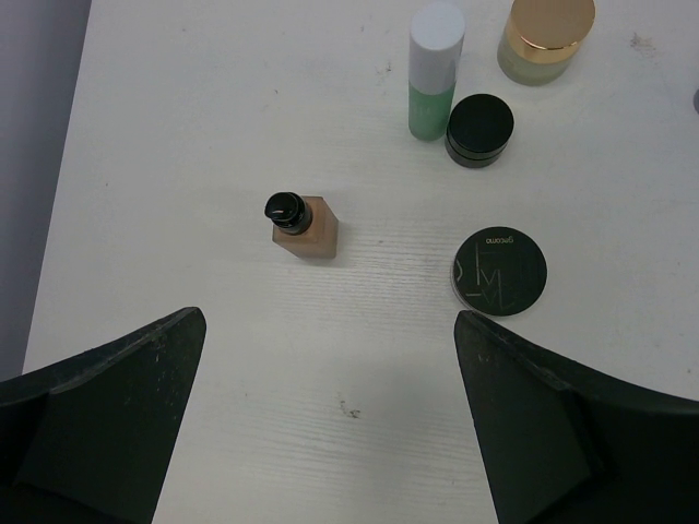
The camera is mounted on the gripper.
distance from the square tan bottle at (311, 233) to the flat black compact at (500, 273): 13cm
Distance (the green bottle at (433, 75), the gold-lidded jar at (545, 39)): 10cm
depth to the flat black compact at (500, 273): 29cm
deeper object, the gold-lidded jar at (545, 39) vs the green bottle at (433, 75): the gold-lidded jar
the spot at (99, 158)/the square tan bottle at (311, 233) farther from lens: the spot at (99, 158)
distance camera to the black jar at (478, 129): 30cm
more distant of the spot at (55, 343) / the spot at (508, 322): the spot at (55, 343)
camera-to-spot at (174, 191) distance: 36cm
